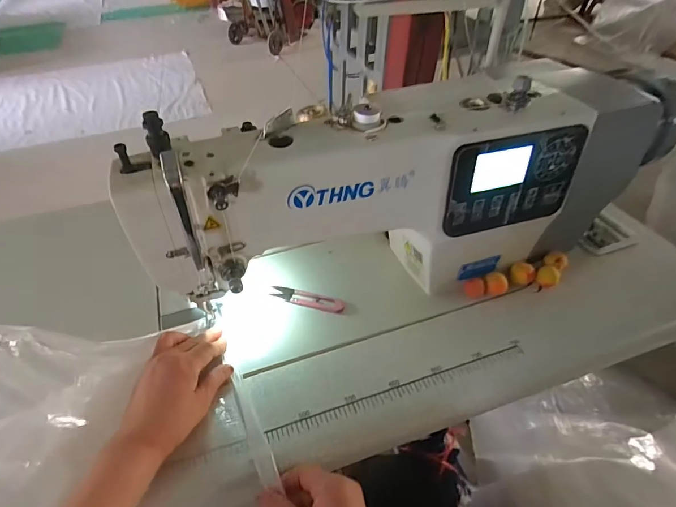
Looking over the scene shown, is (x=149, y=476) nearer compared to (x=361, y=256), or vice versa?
(x=149, y=476)

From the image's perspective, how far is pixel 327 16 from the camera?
1.77 metres

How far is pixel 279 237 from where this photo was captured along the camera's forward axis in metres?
0.39

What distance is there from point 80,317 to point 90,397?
21.7cm

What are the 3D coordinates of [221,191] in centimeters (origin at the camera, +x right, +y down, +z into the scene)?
(-9.6, -5.1, 31.9)

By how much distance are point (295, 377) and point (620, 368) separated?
0.91m

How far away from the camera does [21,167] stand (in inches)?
80.38

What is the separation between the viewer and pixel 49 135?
2117 mm

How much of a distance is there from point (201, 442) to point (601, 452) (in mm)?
673

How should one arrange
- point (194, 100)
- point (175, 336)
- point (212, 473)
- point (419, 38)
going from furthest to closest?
point (194, 100)
point (419, 38)
point (175, 336)
point (212, 473)

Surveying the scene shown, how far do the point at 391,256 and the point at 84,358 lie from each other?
0.39 metres

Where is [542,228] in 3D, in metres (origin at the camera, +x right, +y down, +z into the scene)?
(0.245, -0.030, 0.505)

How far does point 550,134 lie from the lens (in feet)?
1.30

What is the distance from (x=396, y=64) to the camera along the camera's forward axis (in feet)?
3.43

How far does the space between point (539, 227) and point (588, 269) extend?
0.13 meters

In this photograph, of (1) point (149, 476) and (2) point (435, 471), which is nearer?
(1) point (149, 476)

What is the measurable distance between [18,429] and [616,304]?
2.177 feet

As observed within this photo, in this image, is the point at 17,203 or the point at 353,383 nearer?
the point at 353,383

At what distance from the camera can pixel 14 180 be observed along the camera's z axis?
202.7 centimetres

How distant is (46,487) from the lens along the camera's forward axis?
32.4 cm

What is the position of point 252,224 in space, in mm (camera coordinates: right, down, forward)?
(-81, -27, 368)

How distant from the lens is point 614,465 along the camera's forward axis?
2.179 ft

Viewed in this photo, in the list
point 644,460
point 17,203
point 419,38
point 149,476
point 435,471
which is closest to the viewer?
point 149,476
